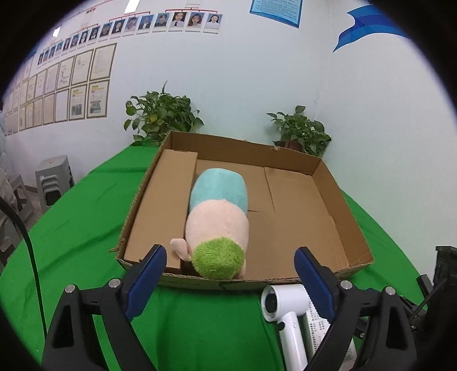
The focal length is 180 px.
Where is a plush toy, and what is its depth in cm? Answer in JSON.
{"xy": [216, 235], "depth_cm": 21.0}
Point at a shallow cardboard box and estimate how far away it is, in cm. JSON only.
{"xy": [297, 206], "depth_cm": 41.9}
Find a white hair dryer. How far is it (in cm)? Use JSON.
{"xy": [283, 303], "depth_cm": 19.7}
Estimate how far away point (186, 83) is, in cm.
107.3
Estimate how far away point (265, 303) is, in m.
0.228
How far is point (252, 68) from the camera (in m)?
1.026
